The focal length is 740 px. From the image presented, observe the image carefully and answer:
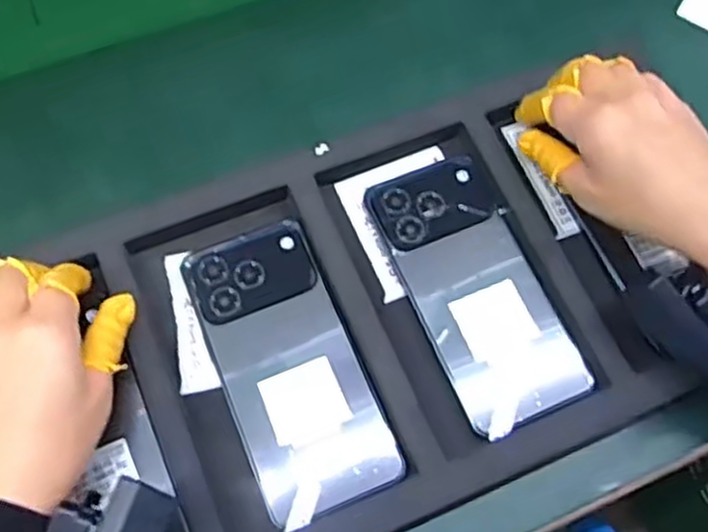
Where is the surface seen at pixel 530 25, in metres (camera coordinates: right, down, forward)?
(0.119, -0.162, 0.498)

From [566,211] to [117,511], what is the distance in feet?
0.991

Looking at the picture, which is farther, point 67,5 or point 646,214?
point 67,5

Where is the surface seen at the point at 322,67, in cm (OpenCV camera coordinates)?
(-2.1, -13.6, 50.7)

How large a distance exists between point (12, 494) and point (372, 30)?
1.198ft

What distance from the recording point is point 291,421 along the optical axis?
0.397 m

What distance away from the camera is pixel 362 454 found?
39.2cm

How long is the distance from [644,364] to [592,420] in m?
0.042

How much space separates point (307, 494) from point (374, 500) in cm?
3.5

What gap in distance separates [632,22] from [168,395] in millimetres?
391

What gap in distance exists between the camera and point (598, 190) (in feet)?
1.327

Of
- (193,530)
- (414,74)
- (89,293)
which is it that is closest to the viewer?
(193,530)

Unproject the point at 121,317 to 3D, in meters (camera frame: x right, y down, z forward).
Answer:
(-0.120, 0.027, 0.385)

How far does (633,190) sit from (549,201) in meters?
0.075

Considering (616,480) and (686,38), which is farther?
(686,38)

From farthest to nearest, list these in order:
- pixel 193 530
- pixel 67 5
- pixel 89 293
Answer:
1. pixel 67 5
2. pixel 89 293
3. pixel 193 530

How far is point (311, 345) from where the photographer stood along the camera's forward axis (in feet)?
1.349

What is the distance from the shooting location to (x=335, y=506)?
38.1 cm

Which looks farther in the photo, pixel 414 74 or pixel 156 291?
pixel 414 74

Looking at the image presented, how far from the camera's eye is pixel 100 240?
0.422m

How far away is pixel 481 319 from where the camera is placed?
1.381 ft

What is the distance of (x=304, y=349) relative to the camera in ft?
1.346

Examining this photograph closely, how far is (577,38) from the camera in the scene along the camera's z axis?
1.618 feet
